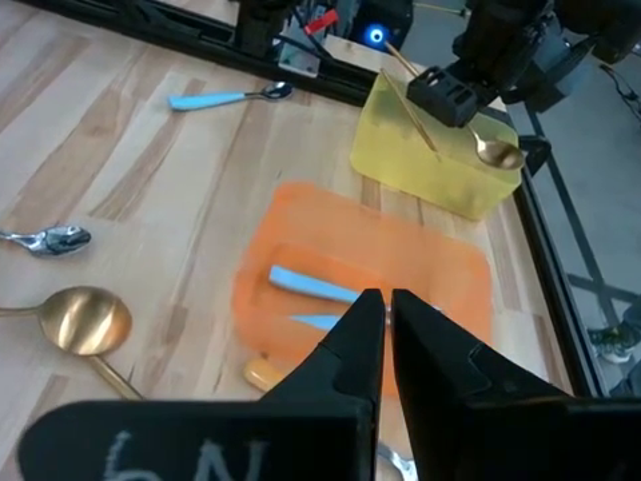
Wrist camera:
Measured from the camera, the closer of the surface at (x=298, y=203) and the surface at (x=349, y=54) is the surface at (x=298, y=203).
Measured from the camera, the closer of the surface at (x=159, y=281) and the surface at (x=23, y=128) is the surface at (x=159, y=281).
Measured from the camera, the closer of the surface at (x=14, y=142) and the surface at (x=609, y=365) is the surface at (x=14, y=142).
Between the surface at (x=159, y=281) and the surface at (x=609, y=365), the distance is one hundred sixty-nine centimetres.
The surface at (x=437, y=321) sits eight centimetres from the camera.
The Euclidean distance from the surface at (x=349, y=54) to the surface at (x=298, y=203) measures forty centimetres.
